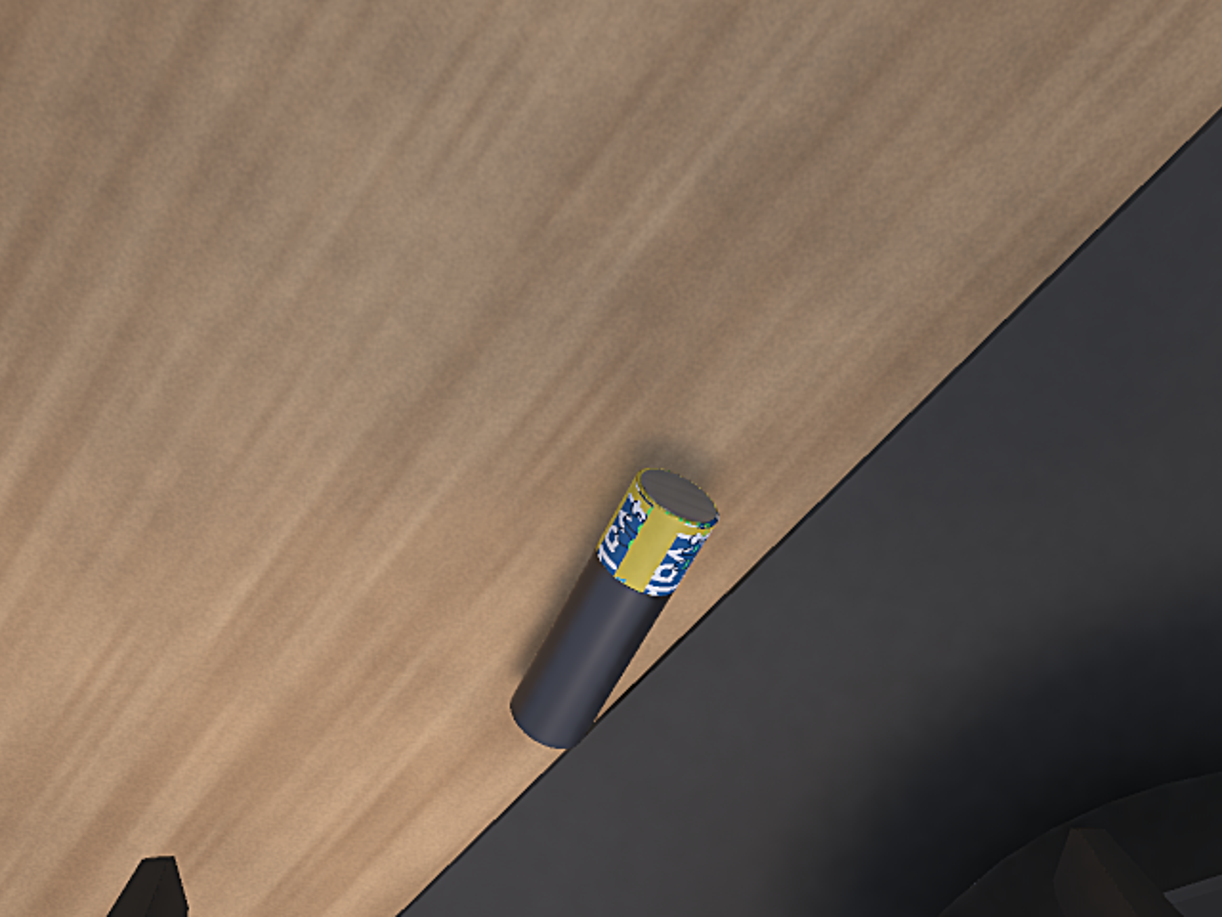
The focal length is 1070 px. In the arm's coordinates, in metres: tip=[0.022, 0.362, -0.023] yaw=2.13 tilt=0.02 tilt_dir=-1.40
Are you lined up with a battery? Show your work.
Battery: at (613, 606)
Where the gripper would land: (601, 587)
Error right in the image ≈ 0.001 m
Error up in the image ≈ -0.002 m
Image right, in the arm's axes = (cos(yaw), sin(yaw)) = (cos(2.13), sin(2.13)) = (-0.531, 0.848)
Image up, in the arm's axes = (-sin(yaw), cos(yaw)) = (-0.848, -0.531)
Move = error right * image right + error up * image up = 0.001 * (-0.531, 0.848) + (-0.002) * (-0.848, -0.531) = (0.001, 0.002) m
New position = tip + move = (0.022, 0.362) + (0.001, 0.002) = (0.023, 0.364) m
Distance to move = sqrt(0.001^2 + 0.002^2) = 0.002 m
Lined up (within 0.02 m)? 0.002 < 0.02, so yes
